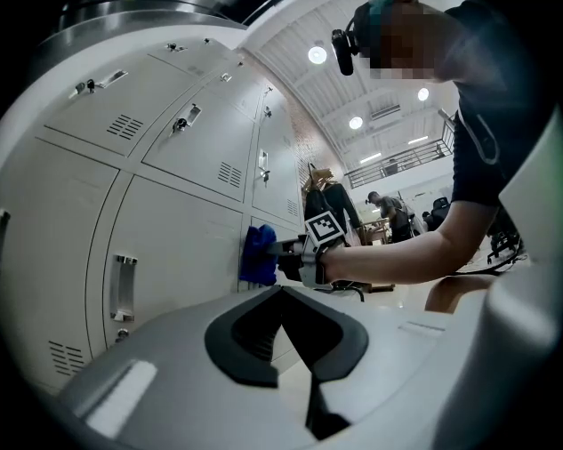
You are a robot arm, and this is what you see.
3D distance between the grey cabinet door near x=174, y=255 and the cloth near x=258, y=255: 17.8 centimetres.
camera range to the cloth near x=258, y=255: 31.4 centimetres.
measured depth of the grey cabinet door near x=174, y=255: 20.3 centimetres.
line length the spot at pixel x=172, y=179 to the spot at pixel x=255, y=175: 25.9 centimetres.
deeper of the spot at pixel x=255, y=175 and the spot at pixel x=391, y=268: The spot at pixel x=255, y=175.
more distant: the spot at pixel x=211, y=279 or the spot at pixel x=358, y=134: The spot at pixel x=358, y=134.
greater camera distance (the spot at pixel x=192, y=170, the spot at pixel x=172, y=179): The spot at pixel x=192, y=170.
